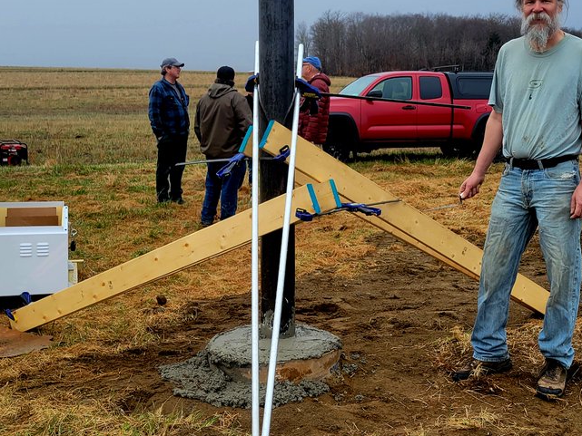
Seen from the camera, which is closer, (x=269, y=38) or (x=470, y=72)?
(x=269, y=38)

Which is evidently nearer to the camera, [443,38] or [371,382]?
[371,382]

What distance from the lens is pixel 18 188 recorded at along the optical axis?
1178 cm

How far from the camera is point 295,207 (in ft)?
13.1

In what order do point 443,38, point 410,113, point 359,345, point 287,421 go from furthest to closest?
1. point 443,38
2. point 410,113
3. point 359,345
4. point 287,421

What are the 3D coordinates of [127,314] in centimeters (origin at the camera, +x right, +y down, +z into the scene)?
(-119, 70, 583)

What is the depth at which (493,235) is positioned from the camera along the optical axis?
158 inches

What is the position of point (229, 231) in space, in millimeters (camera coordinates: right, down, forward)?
(-306, 65, 3938)

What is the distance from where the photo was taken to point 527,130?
379 centimetres

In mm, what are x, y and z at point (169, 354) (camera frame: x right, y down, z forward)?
(-730, 824, 4818)

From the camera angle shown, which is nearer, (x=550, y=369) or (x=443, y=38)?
(x=550, y=369)

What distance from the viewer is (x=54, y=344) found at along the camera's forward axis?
16.7 ft

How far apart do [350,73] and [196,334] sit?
64825 millimetres

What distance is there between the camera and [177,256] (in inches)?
159

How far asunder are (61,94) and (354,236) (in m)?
41.8

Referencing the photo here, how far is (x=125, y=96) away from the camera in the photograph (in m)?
45.1

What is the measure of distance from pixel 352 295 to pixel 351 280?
51 centimetres

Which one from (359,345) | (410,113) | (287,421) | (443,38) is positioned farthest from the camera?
(443,38)

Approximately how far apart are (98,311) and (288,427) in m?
2.77

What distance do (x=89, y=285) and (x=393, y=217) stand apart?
1694 mm

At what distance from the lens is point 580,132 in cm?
377

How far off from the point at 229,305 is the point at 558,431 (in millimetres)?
3130

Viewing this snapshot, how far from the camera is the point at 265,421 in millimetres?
2588
